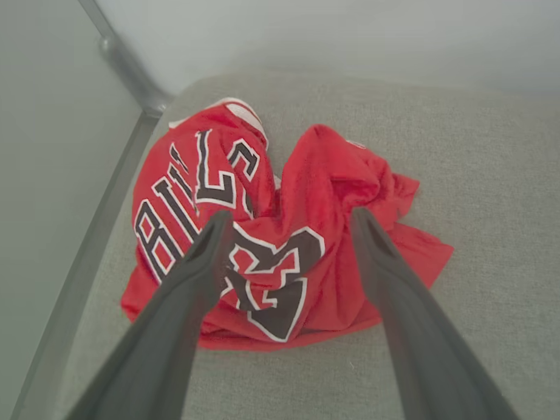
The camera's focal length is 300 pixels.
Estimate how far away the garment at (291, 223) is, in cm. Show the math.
True size ≈ 16.4 cm
Endpoints: (254, 349), (321, 125)
Size in the image = √((321 - 254)² + (349 - 125)²) = 234 px
Distance from the camera = focal length · true size / size in the image = 300 · 16.4 / 234 = 21.0 cm
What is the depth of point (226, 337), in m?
0.205
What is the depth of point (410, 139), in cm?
30.1
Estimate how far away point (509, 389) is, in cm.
19.7
